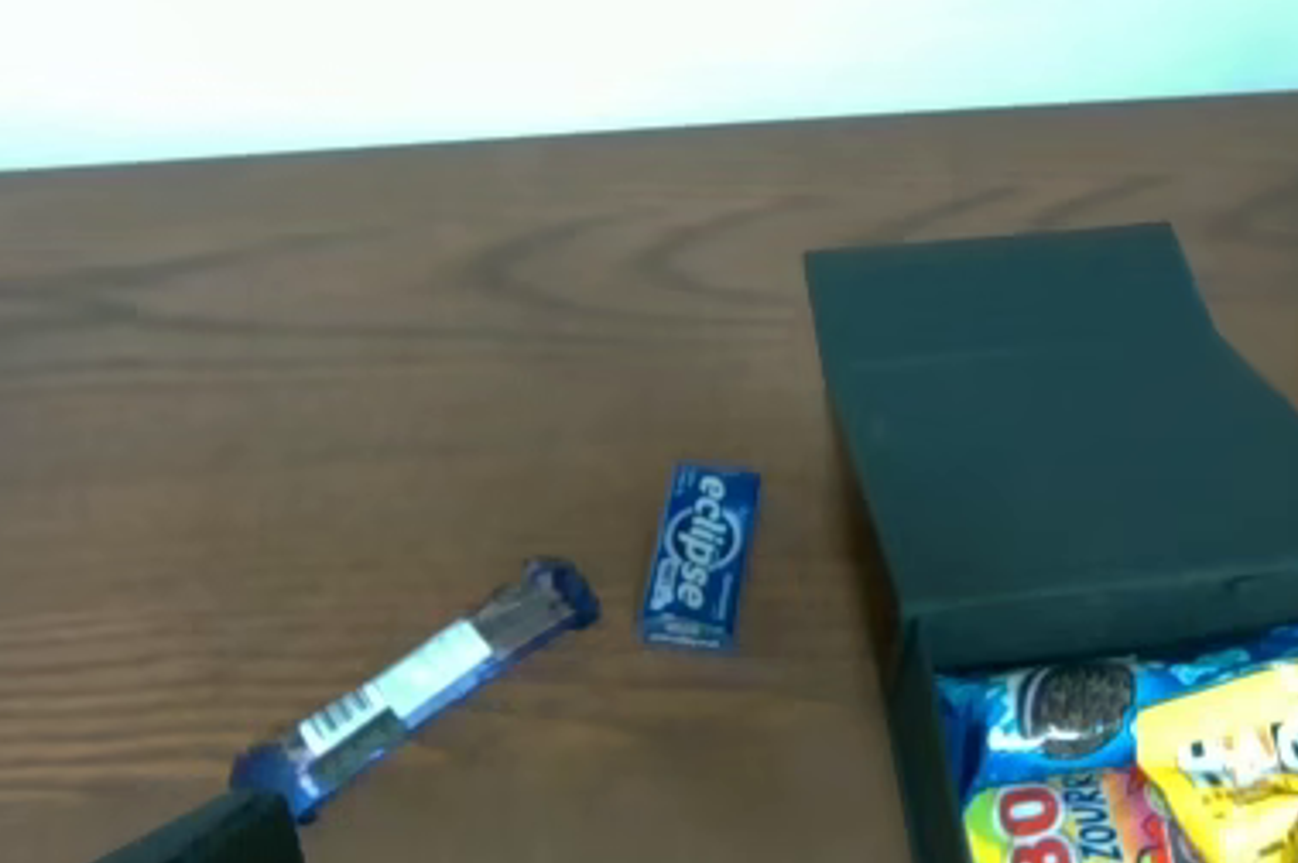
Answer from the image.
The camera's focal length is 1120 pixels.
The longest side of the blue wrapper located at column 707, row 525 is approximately 8 centimeters.
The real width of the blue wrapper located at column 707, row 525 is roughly 4 centimeters.
